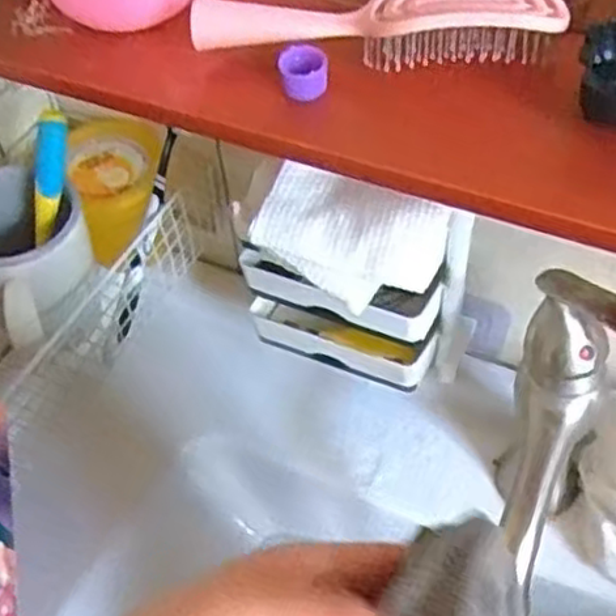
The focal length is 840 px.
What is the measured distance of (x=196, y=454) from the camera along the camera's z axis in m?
0.617

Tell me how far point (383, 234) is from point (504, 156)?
0.082 m

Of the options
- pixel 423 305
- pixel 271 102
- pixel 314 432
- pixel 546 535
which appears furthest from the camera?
pixel 314 432

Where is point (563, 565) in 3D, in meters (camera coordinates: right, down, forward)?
(0.161, 0.163, 0.527)

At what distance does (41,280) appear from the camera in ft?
1.648

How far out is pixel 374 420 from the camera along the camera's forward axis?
0.599m

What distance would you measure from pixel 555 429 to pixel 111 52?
0.296 meters

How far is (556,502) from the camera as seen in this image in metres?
0.552

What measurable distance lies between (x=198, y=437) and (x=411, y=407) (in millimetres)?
158

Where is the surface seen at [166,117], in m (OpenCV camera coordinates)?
(-0.068, -0.091, 0.409)

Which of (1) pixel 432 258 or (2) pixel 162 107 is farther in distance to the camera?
(1) pixel 432 258

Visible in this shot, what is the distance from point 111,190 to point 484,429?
1.013 ft

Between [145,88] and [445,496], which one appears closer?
[145,88]

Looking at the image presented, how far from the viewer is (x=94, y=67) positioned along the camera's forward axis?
0.400 metres

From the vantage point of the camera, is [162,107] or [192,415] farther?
[192,415]

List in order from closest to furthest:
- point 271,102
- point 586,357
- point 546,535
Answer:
point 271,102 → point 586,357 → point 546,535

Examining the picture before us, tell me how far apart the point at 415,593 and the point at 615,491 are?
0.308 m

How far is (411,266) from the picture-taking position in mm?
455

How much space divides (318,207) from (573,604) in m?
0.292

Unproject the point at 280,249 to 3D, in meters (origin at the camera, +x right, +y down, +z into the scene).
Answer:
(-0.015, -0.031, 0.455)

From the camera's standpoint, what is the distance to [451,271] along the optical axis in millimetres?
480

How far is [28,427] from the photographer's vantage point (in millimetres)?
571

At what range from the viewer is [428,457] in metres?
0.593
